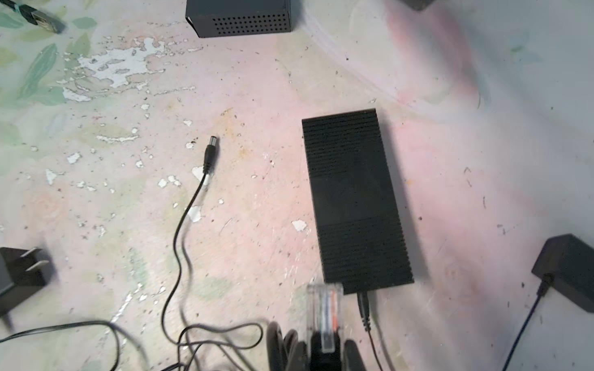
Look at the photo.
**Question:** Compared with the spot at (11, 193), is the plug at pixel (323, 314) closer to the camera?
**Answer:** Yes

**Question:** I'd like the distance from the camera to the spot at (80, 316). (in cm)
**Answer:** ~23.7 centimeters

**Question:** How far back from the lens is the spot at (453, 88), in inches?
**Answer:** ~10.6 inches

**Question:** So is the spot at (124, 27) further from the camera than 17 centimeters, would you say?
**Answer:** Yes

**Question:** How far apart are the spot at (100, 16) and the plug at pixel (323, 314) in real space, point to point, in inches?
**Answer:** ~15.8 inches

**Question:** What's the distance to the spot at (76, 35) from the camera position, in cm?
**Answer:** ~33.1 centimeters

